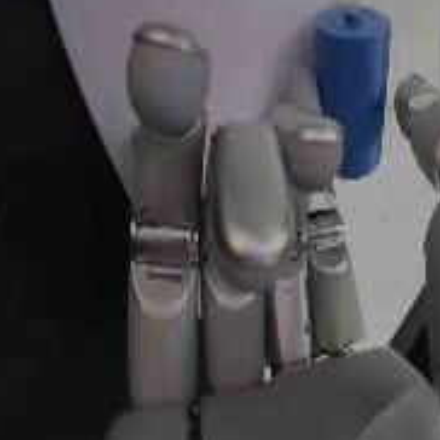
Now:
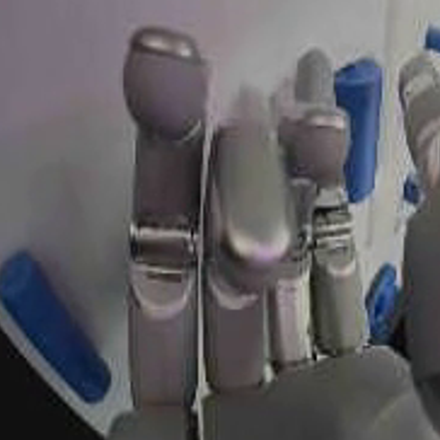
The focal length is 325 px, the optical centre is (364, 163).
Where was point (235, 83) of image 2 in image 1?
out of view
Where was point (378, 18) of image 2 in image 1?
out of view
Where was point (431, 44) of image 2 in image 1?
out of view
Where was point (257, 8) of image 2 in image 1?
out of view
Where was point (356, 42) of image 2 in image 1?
out of view
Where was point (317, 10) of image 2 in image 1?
out of view
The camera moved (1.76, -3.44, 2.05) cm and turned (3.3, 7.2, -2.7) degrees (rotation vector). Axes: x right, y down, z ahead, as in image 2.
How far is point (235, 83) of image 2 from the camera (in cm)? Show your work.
Same point in image 1: out of view, so can't triangulate
Depth: about 12.0 cm
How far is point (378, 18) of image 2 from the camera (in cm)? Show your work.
Same point in image 1: out of view, so can't triangulate
Depth: about 19.0 cm
